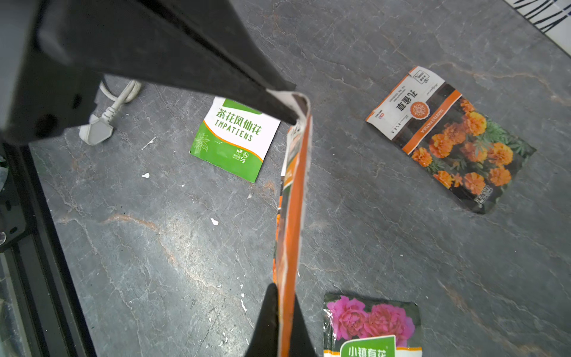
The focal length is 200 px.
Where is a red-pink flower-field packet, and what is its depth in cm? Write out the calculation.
Pixel: (381, 322)
Opposite edges: (324, 325), (420, 325)
Span in the image = 420 - 324 = 96 px
Actual span: about 10.5 cm
Depth = focal length * actual span / span in the image = 200 * 10.5 / 96 = 21.9 cm
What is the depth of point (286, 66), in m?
0.297
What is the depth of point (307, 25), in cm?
31.0
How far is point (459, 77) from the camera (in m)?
0.277
